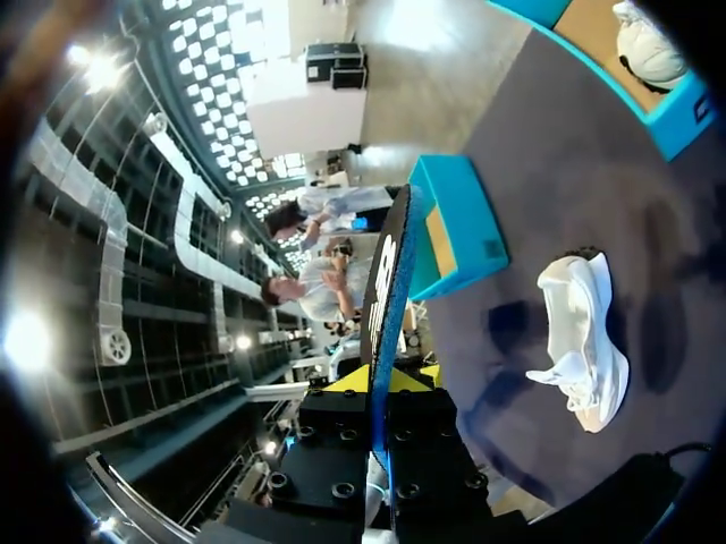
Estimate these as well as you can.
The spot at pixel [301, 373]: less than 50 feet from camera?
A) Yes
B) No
A
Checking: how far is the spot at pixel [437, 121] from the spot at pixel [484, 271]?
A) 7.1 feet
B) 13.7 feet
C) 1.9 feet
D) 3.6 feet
A
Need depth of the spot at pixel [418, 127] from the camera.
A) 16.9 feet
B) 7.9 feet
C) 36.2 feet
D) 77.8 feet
B
